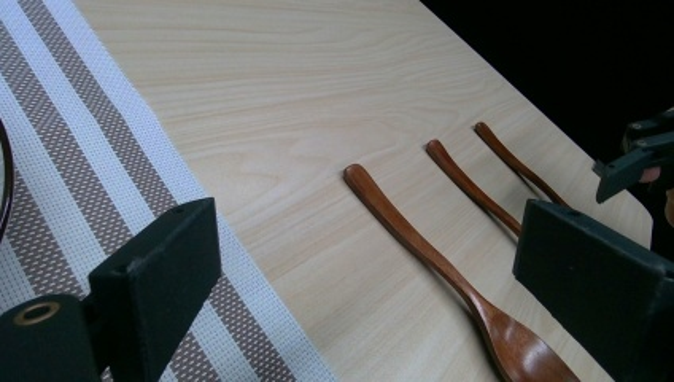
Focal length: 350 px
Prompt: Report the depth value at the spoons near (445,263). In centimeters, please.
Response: 19.7 cm.

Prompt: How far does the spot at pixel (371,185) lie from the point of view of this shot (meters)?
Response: 0.216 m.

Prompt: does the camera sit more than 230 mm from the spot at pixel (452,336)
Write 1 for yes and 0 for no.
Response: 0

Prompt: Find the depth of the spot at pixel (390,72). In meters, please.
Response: 0.344 m.

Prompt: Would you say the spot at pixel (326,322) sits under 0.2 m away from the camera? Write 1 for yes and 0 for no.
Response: 1

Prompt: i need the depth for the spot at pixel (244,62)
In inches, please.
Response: 9.6 in.

